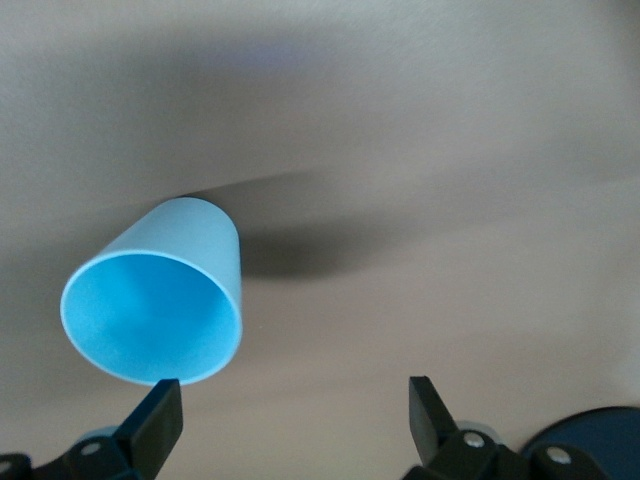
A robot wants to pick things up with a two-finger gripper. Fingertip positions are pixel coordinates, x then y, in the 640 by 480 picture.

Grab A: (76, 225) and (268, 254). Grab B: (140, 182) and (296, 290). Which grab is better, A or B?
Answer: A

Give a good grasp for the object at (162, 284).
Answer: [[76, 252], [251, 321]]

